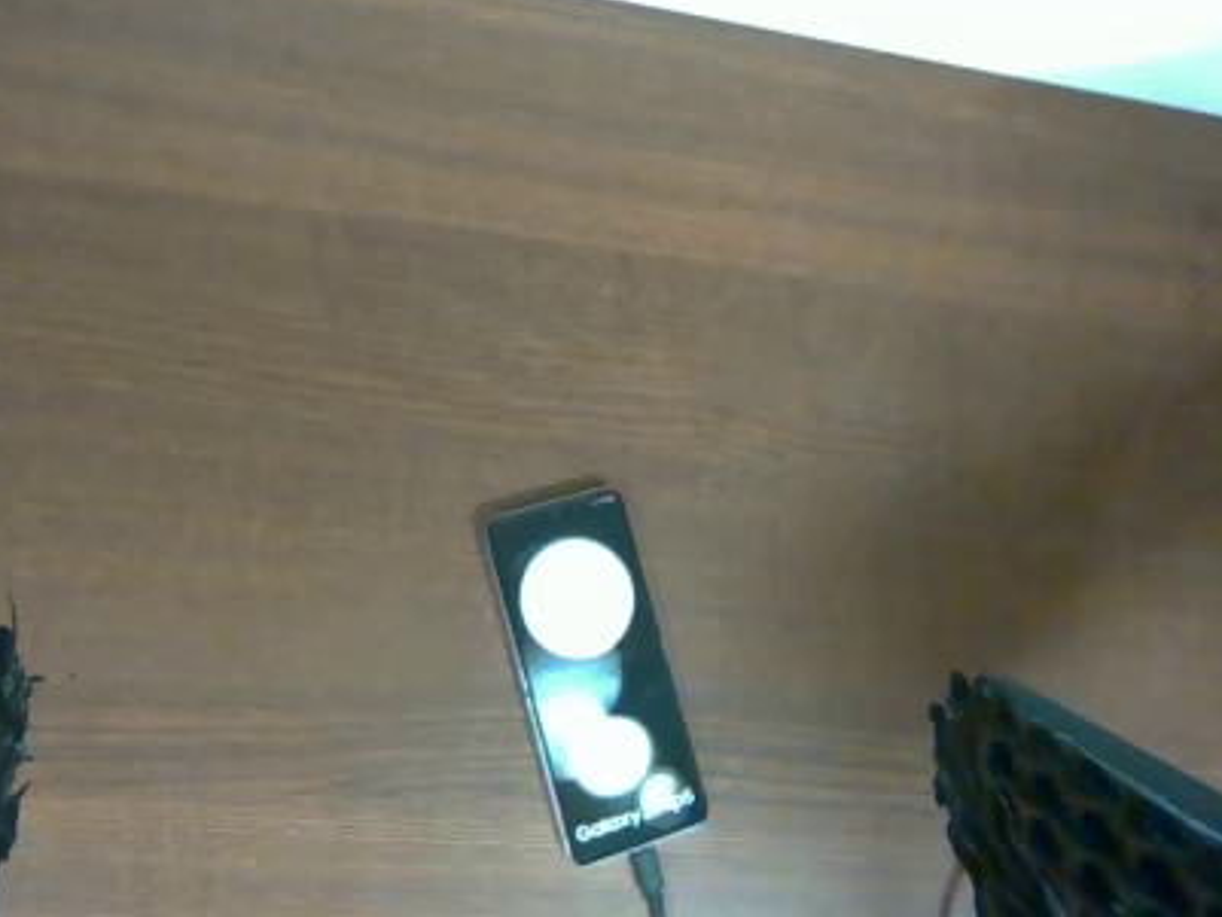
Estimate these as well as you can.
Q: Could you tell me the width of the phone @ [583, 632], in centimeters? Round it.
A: About 7 cm.
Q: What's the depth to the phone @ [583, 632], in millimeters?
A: 473 mm.
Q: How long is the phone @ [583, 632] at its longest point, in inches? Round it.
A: I make the phone @ [583, 632] about 7 in.
